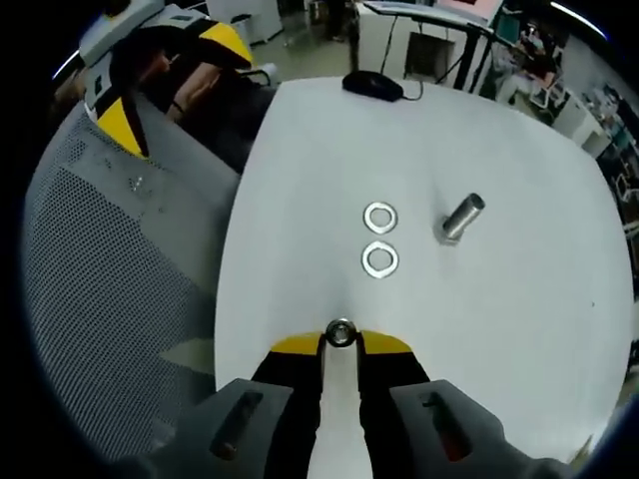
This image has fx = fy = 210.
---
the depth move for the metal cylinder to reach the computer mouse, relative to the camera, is farther
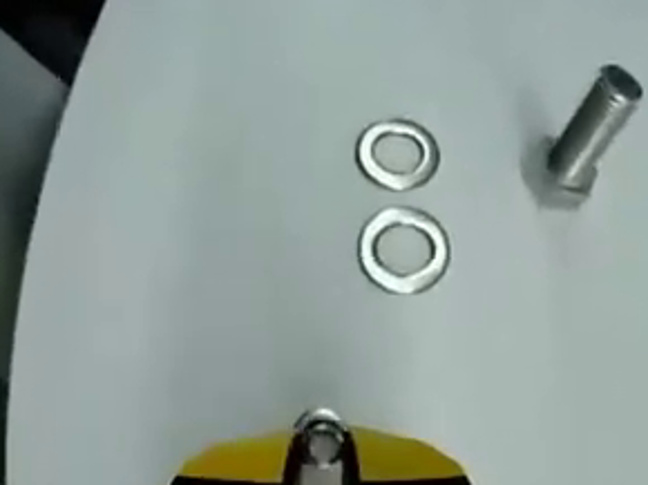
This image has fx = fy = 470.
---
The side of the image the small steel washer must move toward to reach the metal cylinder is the right.
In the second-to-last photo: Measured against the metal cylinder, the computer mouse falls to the left in the image.
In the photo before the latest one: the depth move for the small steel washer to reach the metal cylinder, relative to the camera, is closer
